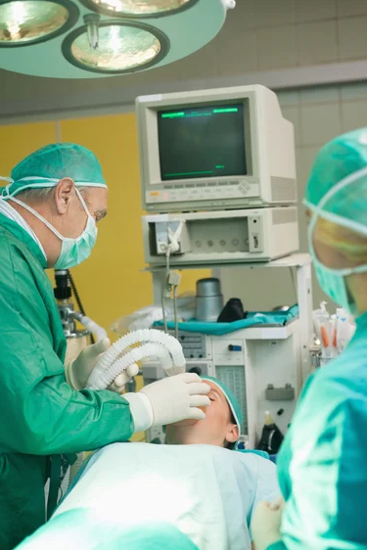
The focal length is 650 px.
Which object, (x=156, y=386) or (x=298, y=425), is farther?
(x=156, y=386)

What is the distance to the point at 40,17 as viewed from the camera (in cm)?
134

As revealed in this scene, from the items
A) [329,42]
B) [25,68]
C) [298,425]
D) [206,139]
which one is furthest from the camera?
[329,42]

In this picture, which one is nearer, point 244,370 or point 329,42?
point 244,370

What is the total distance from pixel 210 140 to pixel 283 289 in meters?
1.95

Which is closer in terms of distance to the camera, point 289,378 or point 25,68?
point 25,68

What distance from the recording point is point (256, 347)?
2.81 metres

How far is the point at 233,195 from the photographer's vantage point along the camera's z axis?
8.71ft

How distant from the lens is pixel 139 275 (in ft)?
15.2

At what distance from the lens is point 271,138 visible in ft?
8.93

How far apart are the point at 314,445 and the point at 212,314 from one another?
1.91 meters

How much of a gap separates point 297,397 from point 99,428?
140cm

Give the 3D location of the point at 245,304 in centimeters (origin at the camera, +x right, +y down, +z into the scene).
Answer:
(42, 21, 451)

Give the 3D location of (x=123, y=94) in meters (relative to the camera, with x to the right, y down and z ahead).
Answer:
(-0.42, -1.27, 4.61)

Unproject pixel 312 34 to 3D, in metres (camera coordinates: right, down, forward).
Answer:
(0.86, -1.60, 4.35)

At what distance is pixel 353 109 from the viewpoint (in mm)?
4284

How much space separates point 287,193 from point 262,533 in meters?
2.10

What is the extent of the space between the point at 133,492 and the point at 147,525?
13 cm

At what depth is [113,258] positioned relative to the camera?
467 cm

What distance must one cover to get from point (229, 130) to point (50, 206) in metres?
1.09

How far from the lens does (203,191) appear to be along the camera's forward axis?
8.84 feet

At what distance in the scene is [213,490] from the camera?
5.26 feet

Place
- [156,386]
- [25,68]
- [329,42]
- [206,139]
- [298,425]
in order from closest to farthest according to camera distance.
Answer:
1. [298,425]
2. [25,68]
3. [156,386]
4. [206,139]
5. [329,42]
